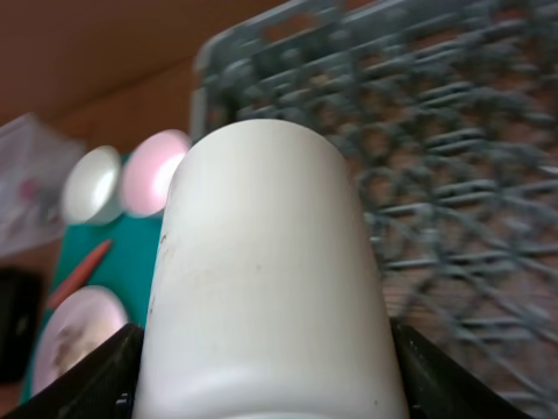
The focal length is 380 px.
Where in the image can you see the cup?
(269, 256)

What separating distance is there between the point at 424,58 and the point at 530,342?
28.5 centimetres

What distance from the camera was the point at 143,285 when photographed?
50.2 cm

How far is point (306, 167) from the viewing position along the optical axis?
0.331ft

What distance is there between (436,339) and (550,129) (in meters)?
0.205

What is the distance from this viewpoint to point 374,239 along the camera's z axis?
37.0cm

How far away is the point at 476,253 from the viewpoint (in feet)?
1.066

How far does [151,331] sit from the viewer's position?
8.5cm

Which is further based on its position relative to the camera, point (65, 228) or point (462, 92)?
point (65, 228)

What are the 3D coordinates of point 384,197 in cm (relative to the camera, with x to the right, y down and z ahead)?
(10.5, -1.2, 37.9)

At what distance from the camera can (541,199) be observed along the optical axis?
314 mm

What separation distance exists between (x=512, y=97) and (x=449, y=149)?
0.070 meters

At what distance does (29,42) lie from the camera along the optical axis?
0.592 m

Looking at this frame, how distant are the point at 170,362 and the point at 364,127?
37.7 centimetres

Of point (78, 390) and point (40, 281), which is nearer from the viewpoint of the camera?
point (78, 390)

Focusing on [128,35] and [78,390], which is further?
[128,35]

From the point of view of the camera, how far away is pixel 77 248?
1.947 feet

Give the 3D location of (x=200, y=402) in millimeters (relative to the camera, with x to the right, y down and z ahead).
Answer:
(-14, 34, 66)
